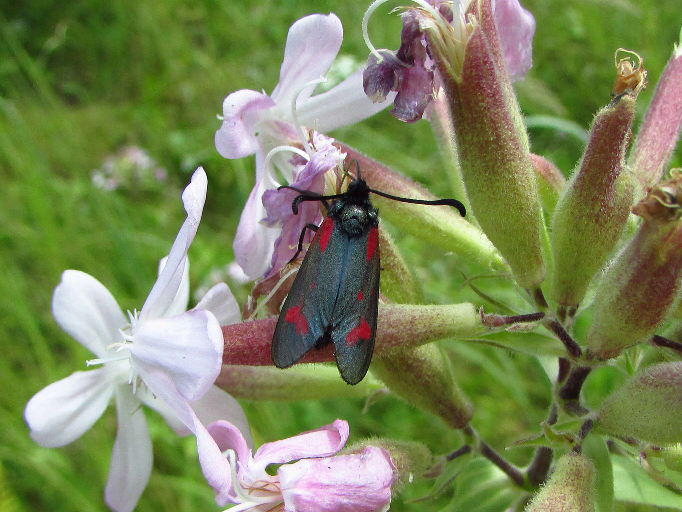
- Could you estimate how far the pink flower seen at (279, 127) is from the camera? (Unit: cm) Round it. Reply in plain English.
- Around 9 cm.
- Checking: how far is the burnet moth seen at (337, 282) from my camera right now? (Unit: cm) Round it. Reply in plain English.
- Maybe 8 cm.
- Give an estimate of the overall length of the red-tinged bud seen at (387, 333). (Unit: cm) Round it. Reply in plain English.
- Best guess, 2 cm.
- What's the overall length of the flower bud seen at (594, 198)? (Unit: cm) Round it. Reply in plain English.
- My estimate is 2 cm.
